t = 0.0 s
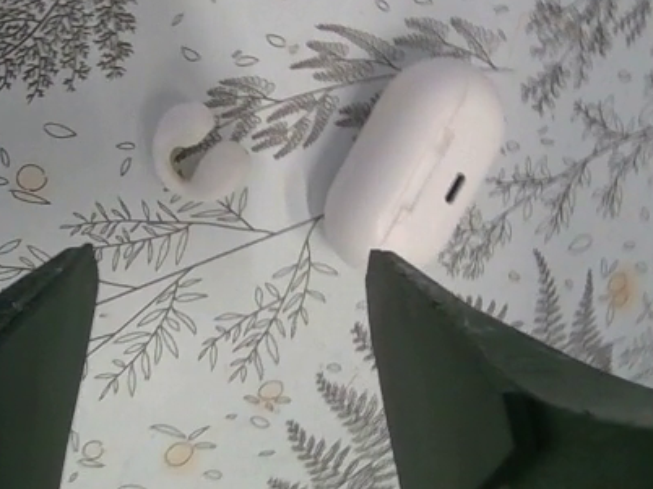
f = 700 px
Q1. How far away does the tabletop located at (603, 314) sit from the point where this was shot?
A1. 10.3 in.

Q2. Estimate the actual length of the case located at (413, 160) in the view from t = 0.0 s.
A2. 2.5 in.

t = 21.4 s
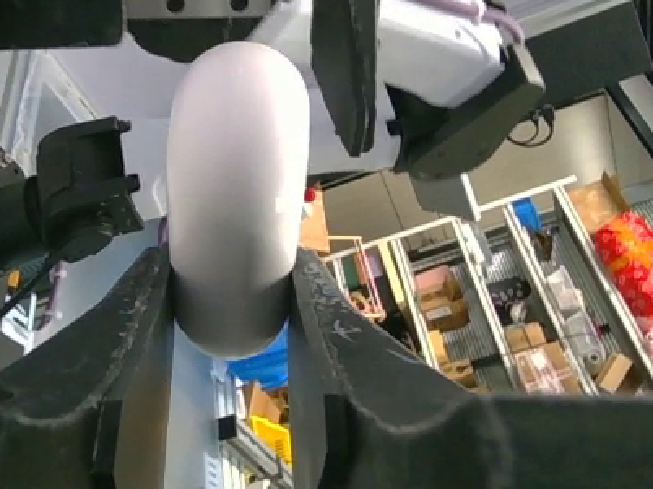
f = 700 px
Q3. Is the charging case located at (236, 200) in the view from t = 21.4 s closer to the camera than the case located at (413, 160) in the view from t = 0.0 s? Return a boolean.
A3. True

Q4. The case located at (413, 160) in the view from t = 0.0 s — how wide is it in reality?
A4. 1.5 in.

